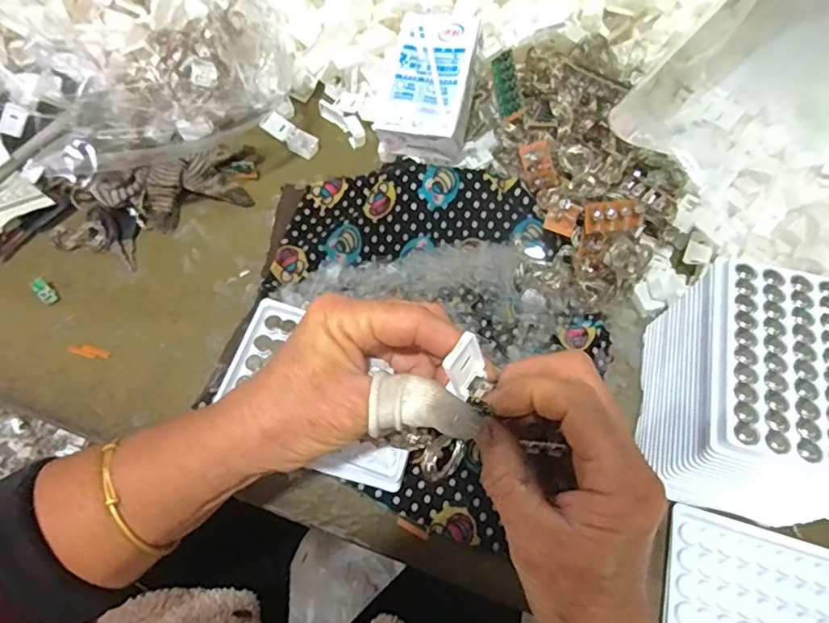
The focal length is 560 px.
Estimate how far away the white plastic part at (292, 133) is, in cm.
51.5
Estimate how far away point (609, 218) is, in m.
0.403
